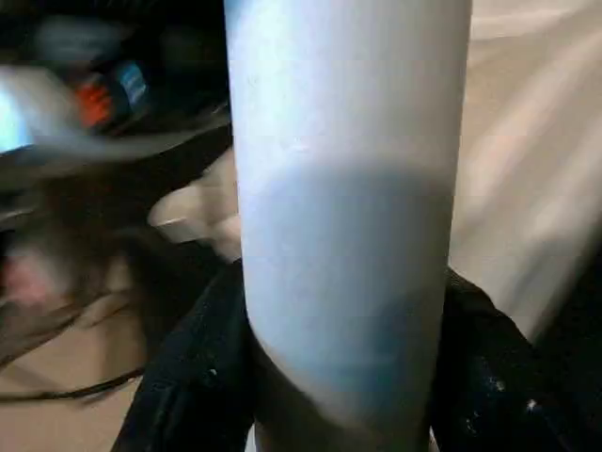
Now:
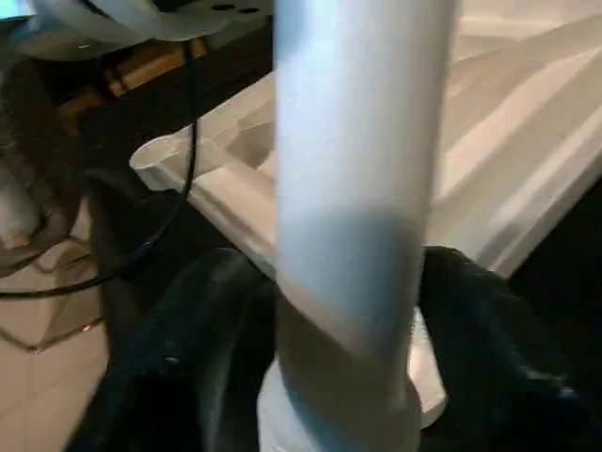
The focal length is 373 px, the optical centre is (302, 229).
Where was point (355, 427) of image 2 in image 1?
out of view
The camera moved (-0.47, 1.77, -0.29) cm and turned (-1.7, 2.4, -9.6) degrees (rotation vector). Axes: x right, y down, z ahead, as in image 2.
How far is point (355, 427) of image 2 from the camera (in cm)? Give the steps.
Match in image 1: out of view, so can't triangulate
Estimated depth ≈ 7.9 cm
